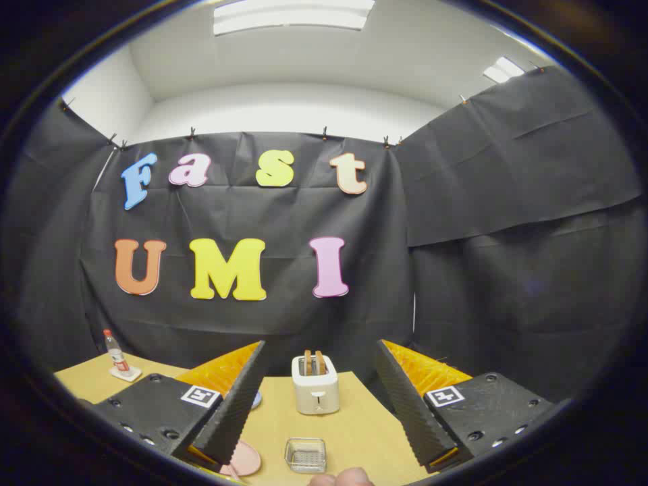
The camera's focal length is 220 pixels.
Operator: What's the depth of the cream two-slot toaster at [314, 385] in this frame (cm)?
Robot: 43.8cm.
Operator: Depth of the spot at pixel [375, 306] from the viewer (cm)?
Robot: 96.4cm.
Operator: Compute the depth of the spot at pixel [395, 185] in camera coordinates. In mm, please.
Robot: 1130mm.
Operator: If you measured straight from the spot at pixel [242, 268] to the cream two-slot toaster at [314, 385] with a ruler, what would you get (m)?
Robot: 0.604m.
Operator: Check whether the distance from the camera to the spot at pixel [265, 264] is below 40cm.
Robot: Nope.
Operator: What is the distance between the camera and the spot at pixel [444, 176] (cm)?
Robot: 82.1cm.
